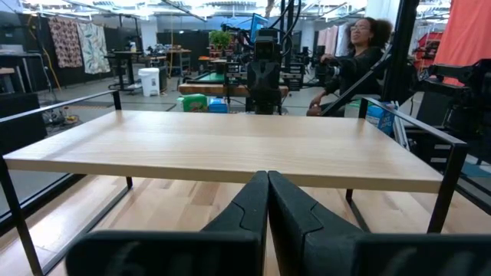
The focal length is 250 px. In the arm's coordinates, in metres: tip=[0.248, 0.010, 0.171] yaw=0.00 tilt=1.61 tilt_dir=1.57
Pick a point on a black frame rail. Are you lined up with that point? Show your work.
Black frame rail: at (454, 156)
Where the gripper would land, going straight down: (267, 270)
Offset right in the image ≈ 0.166 m
Offset up in the image ≈ 0.098 m
Image right, in the arm's axes = (cos(yaw), sin(yaw)) = (cos(0.00), sin(0.00)) = (1.000, 0.000)
Image up, in the arm's axes = (-sin(yaw), cos(yaw)) = (0.000, 1.000)
Move = offset right × image right + offset up × image up = 0.166 × (1.000, 0.000) + 0.098 × (0.000, 1.000) = (0.166, 0.098) m
Goal = tip + move = (0.248, 0.010) + (0.166, 0.098) = (0.414, 0.108) m
Length of the move = √(0.166² + 0.098²) = 0.193 m
Lined up (within 0.02 m)? 0.193 ≥ 0.02, so no
